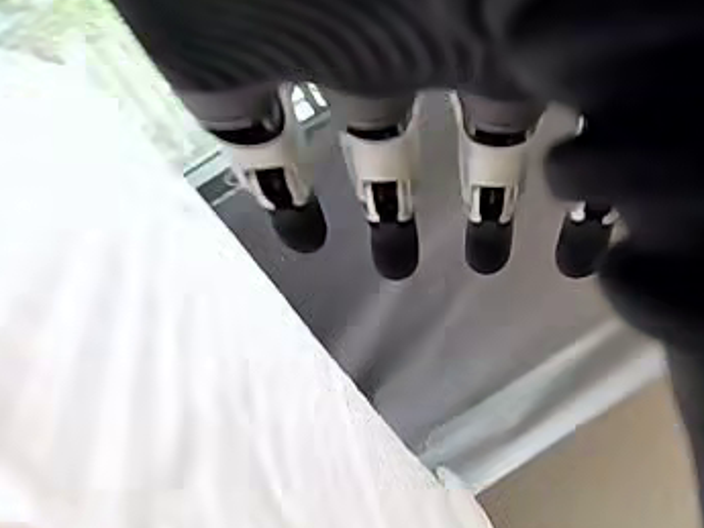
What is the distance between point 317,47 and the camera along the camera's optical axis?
0.084 meters

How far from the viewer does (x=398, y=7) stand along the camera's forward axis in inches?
2.89

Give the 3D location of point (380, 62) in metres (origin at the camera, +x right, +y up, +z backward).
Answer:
(0.004, 0.026, -0.084)

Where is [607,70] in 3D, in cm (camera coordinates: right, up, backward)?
(2.3, 1.8, -5.6)

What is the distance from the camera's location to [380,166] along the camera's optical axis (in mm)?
154

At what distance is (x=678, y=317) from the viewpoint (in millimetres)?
55

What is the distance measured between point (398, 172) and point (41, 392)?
0.696 feet

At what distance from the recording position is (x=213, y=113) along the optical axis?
0.116 meters

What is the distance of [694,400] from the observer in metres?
0.059

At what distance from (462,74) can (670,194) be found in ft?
0.130

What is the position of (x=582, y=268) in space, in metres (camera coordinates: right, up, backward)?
(0.072, -0.001, -0.187)

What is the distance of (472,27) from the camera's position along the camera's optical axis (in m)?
0.069

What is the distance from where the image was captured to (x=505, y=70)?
0.250 ft

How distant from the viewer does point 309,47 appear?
3.34 inches
